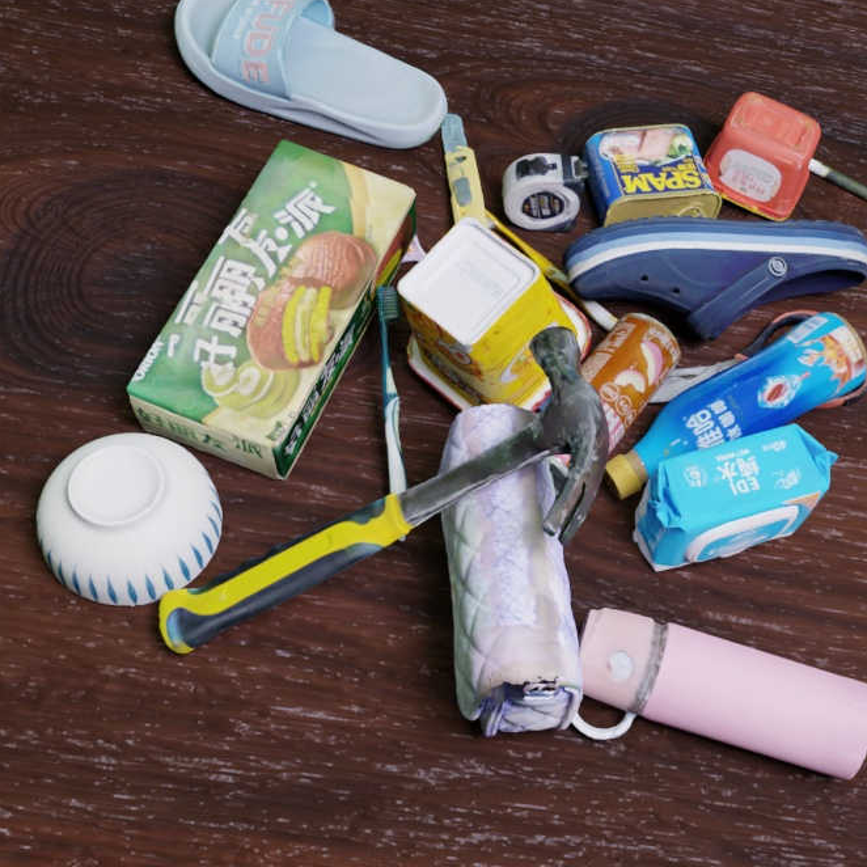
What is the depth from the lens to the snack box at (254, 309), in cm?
88.3
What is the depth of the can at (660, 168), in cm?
102.2
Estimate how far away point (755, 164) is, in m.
1.004
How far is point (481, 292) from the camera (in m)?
0.941
